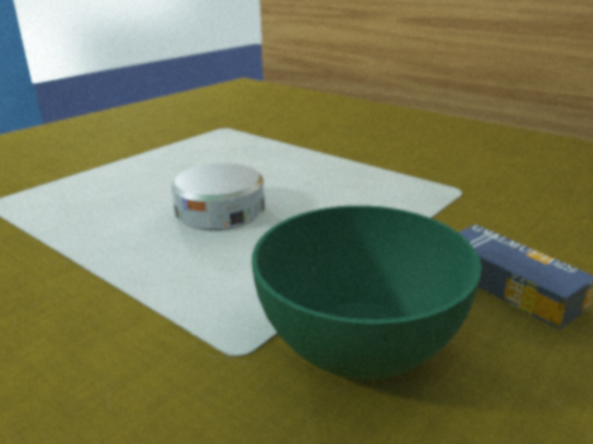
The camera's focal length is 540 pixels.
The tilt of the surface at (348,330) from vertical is 2°.
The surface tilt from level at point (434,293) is 58°.
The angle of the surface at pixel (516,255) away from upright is 90°.
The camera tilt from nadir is 63°.
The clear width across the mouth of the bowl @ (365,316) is 12.6cm.
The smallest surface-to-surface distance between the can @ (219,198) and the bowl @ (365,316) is 11.7cm.
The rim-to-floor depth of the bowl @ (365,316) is 6.0cm.
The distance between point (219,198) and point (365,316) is 17.5cm.
